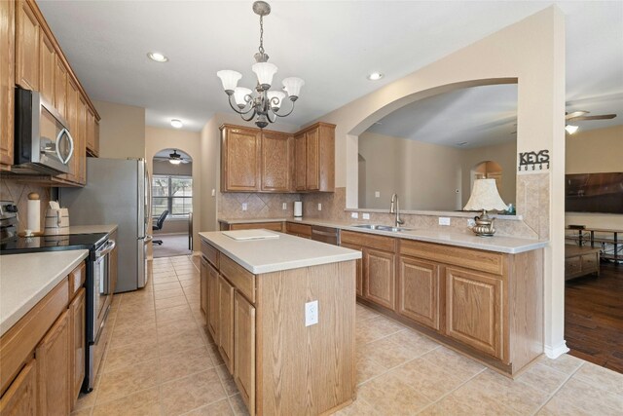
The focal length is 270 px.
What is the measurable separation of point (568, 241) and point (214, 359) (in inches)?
290

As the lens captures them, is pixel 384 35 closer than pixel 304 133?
Yes

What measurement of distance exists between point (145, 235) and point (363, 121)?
3327 millimetres

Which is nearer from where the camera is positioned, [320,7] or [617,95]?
[320,7]

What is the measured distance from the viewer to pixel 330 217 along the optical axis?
175 inches

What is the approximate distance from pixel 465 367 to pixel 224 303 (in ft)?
5.71

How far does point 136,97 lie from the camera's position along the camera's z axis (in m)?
3.89

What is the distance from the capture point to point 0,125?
1328mm

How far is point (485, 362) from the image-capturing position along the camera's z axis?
1947 mm

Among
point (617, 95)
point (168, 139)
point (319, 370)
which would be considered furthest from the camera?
point (168, 139)

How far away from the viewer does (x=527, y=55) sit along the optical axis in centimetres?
214

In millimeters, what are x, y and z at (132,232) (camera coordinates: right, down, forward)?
(-2274, 310, 3453)

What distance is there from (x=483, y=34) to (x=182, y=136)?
215 inches

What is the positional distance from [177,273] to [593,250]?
254 inches

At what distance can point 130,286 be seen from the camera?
3.49m

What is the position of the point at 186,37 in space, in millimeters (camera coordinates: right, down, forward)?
(-1125, -1532, 2439)

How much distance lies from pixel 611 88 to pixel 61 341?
6.08 metres

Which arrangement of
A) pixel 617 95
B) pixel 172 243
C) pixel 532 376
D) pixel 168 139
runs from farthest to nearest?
pixel 172 243
pixel 168 139
pixel 617 95
pixel 532 376

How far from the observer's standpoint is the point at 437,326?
220 cm

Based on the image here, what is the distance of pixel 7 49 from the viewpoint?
55.8 inches

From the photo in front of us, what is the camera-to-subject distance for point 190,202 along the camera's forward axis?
10180mm

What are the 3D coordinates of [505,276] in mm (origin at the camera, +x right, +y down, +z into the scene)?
(1269, 445, 1772)

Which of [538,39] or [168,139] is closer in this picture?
[538,39]
